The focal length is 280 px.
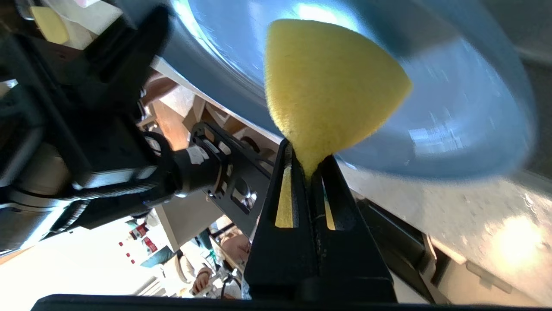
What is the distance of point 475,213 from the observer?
0.748 feet

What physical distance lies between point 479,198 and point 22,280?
14.941ft

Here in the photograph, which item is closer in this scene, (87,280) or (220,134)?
(220,134)

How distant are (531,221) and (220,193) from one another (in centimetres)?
46.5

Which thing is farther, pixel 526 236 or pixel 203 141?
pixel 203 141

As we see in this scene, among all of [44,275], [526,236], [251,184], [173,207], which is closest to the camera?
[526,236]

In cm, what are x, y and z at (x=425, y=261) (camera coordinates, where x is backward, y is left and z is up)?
(-44.9, -24.3, -17.3)

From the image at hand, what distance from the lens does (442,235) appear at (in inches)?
10.33

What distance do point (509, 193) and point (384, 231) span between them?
29.1 centimetres

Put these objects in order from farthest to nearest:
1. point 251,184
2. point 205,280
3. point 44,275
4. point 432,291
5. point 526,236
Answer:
1. point 44,275
2. point 205,280
3. point 251,184
4. point 432,291
5. point 526,236

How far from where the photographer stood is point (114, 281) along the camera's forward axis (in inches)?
155.75

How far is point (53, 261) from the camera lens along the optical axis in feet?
11.19

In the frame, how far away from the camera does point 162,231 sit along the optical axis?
158.0 cm

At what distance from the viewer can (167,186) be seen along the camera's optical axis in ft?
1.49

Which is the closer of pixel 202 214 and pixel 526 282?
pixel 526 282

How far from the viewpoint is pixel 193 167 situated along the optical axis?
1.597 ft

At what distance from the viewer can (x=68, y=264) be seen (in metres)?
3.52

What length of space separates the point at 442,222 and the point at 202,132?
427 millimetres

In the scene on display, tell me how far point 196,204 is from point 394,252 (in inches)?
57.87

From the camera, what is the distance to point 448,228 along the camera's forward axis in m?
0.25

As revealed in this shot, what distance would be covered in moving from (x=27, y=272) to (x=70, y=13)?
386.1cm

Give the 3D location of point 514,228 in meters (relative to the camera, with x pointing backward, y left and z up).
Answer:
(-0.212, -0.184, -0.057)

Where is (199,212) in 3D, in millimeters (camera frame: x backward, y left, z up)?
(-1746, 486, -363)
